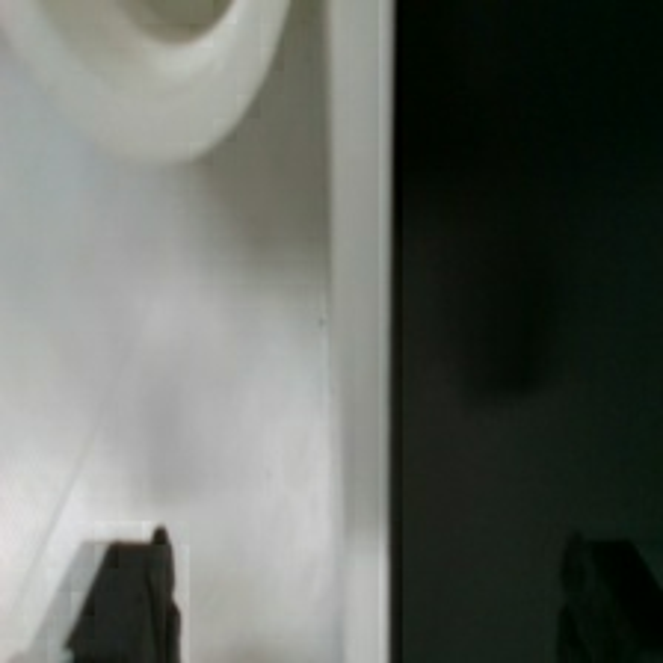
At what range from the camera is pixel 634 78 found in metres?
0.086

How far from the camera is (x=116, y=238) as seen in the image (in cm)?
8.5

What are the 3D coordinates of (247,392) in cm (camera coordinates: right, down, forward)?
(-1.8, 0.8, 9.4)

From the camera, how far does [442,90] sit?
3.28 inches

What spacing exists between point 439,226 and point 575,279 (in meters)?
0.030

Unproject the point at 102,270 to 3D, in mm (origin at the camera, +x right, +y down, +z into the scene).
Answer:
(-43, -6, 86)

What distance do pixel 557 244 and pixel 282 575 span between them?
0.071 metres

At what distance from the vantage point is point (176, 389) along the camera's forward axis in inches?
3.65

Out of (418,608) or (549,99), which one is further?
(418,608)

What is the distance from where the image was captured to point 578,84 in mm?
85

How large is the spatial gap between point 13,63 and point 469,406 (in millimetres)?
91

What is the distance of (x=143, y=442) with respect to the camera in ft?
0.312

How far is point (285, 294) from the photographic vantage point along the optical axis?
9.0 cm

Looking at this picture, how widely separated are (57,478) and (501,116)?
95 millimetres

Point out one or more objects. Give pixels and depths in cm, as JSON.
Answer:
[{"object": "panel", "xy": [179, 356], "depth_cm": 9.1}]

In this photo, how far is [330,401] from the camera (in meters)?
0.097

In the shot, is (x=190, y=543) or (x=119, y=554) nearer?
(x=119, y=554)

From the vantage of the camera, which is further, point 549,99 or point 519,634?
point 519,634
